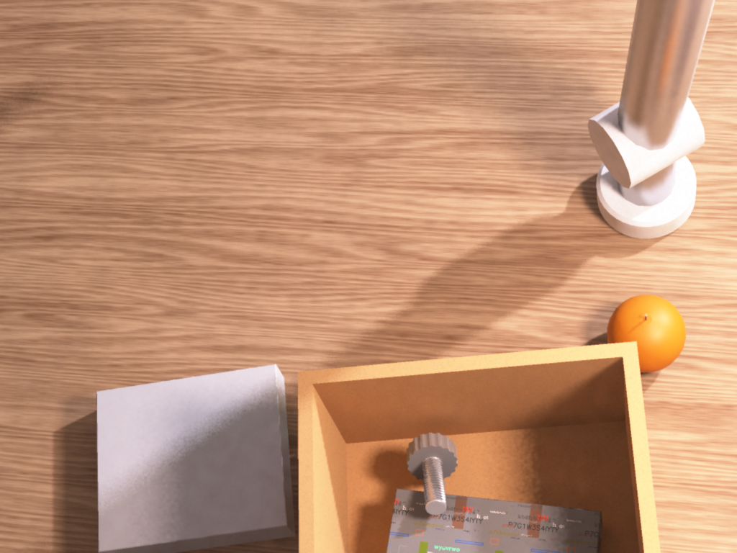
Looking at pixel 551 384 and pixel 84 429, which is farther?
pixel 84 429

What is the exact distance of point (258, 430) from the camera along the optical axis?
4.765 feet

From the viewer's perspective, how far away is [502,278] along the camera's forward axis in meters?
1.520

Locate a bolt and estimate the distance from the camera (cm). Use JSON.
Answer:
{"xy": [432, 467], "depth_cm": 138.1}

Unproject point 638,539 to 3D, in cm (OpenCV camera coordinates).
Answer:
(24.8, 24.1, 136.1)

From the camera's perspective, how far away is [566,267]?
4.963 feet

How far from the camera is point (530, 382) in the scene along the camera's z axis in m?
1.332

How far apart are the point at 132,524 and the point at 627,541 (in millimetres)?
473

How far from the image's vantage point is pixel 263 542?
1444mm

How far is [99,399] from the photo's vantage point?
4.908 ft

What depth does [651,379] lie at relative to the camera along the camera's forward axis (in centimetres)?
144.7

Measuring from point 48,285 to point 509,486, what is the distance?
0.551 meters

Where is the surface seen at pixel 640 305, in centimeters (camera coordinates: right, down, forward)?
(25.8, 2.8, 141.0)

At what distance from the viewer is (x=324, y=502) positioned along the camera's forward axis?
132.2cm

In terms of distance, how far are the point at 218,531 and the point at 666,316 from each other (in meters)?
0.472

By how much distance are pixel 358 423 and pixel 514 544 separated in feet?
0.619

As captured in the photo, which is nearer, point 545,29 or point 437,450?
point 437,450
